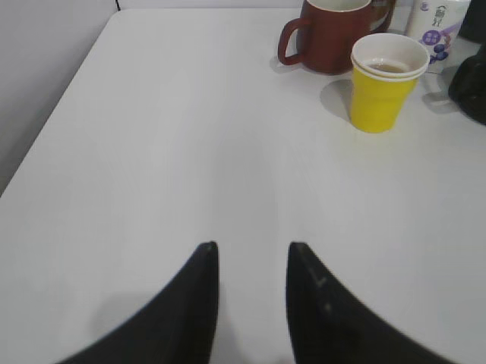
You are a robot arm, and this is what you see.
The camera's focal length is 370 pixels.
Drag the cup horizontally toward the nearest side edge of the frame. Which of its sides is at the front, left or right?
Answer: right
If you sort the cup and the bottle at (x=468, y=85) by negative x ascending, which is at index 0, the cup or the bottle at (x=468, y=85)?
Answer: the bottle
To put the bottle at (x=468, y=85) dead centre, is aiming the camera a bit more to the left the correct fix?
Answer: no
